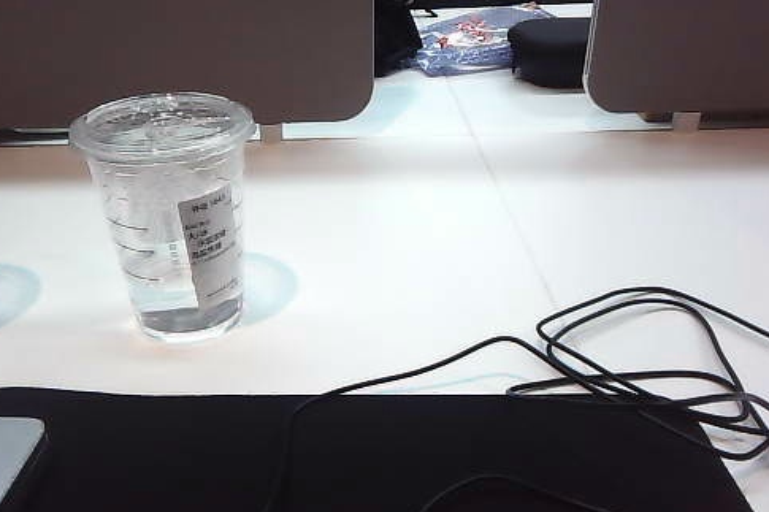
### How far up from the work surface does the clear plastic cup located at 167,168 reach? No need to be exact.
It stands 13 cm high.

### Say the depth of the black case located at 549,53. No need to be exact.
The depth is 83 cm.

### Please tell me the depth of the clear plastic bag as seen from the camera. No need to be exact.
About 95 cm.

